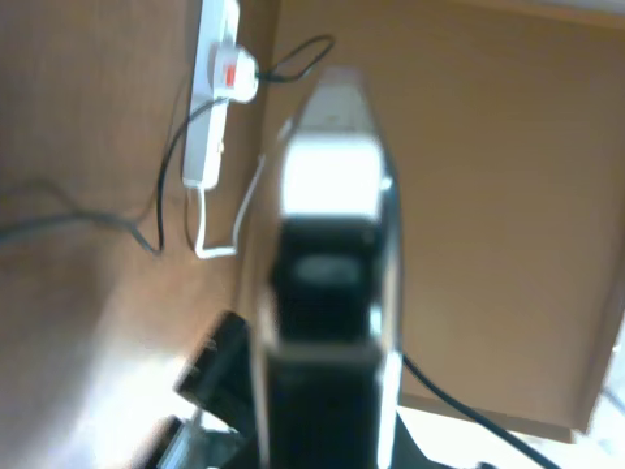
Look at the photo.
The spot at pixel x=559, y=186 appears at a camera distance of 31.5 inches.
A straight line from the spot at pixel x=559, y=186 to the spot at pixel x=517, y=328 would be 11.9 inches long.
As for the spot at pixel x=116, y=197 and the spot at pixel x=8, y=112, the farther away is the spot at pixel x=116, y=197.
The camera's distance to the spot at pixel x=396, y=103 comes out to 32.2 inches.
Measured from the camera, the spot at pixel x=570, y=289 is 32.6 inches away.
